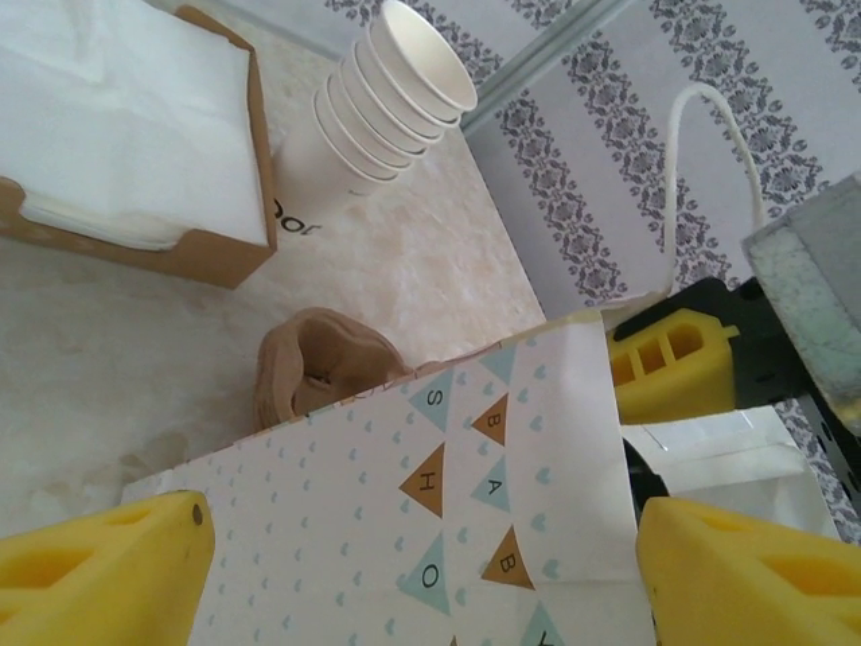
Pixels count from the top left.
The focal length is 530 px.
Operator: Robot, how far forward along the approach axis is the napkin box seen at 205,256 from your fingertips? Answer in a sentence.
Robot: The napkin box seen at 205,256 lies ahead of the gripper tips, along the gripper axis, by 10.4 inches.
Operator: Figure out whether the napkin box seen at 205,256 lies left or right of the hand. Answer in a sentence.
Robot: To line up with the napkin box seen at 205,256, the gripper must shift left.
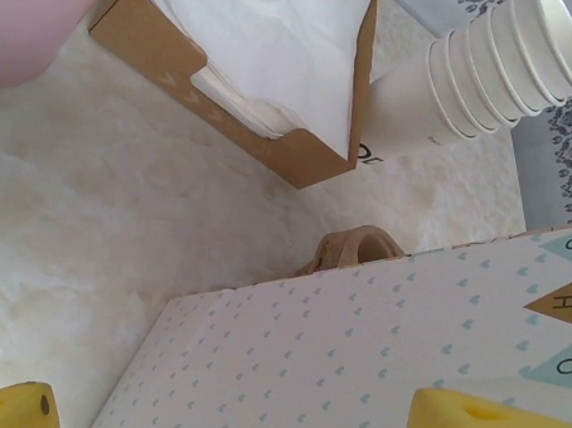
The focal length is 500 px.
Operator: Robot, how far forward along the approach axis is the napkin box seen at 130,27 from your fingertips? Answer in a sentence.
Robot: The napkin box seen at 130,27 lies ahead of the gripper tips, along the gripper axis, by 9.9 inches.
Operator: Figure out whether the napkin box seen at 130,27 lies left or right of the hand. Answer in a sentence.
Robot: To line up with the napkin box seen at 130,27, the gripper must shift left.
